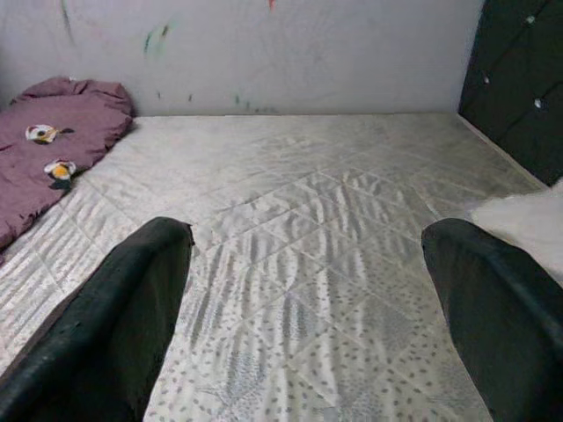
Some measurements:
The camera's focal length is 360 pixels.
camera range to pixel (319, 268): 675 mm.
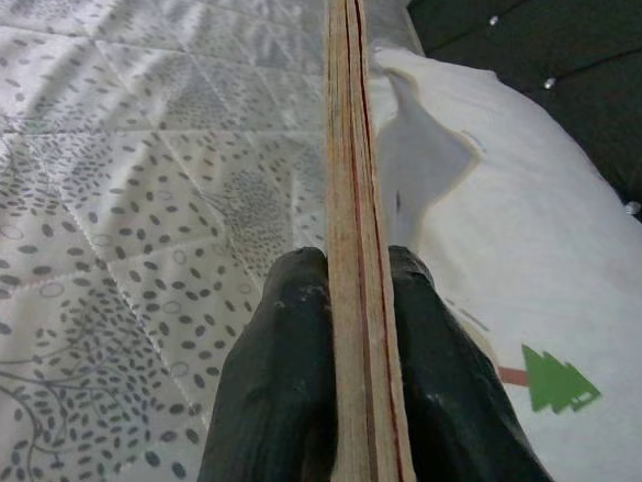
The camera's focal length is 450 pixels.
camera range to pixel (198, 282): 295 mm.
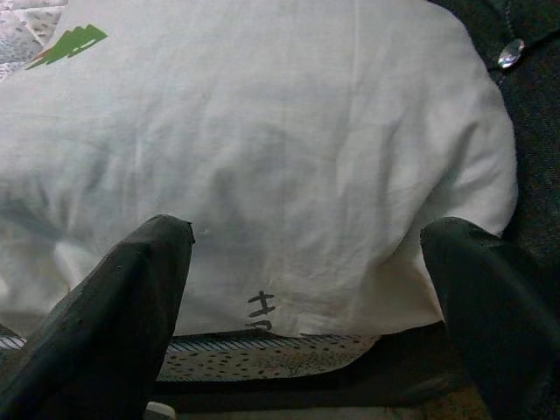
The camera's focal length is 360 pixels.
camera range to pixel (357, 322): 236 mm.
